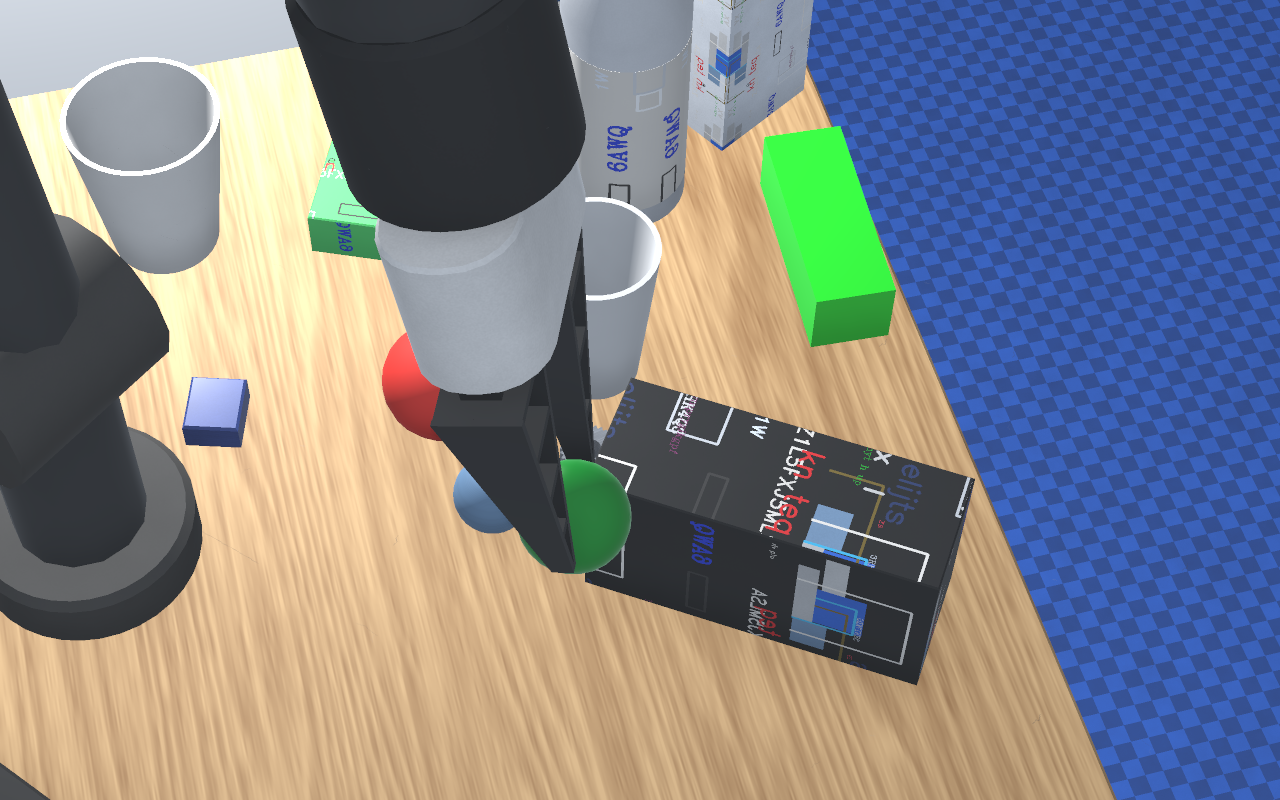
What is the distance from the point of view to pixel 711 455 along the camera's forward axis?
1124mm

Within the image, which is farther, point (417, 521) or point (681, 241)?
point (681, 241)

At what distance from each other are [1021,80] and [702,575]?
164.5 centimetres

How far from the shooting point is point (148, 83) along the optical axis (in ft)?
4.160

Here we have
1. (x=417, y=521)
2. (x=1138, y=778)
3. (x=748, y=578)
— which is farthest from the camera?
(x=1138, y=778)

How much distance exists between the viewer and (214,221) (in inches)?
50.79

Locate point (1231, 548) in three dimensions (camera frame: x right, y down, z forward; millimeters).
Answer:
(578, 145, 2323)

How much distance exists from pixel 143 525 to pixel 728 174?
15.52 inches

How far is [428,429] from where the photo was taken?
120.7 cm

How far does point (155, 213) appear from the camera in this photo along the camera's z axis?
4.081 feet

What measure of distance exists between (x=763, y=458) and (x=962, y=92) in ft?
5.297

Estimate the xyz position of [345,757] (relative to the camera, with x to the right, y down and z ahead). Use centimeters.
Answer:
(-14.0, 17.0, 113.1)

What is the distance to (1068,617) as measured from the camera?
227.5 centimetres

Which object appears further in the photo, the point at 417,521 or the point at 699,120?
the point at 699,120

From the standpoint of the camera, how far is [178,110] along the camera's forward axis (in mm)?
1279

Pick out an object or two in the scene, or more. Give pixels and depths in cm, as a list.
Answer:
- box (782, 530): 110.1 cm

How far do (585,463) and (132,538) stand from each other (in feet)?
1.355

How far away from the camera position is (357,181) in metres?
0.668
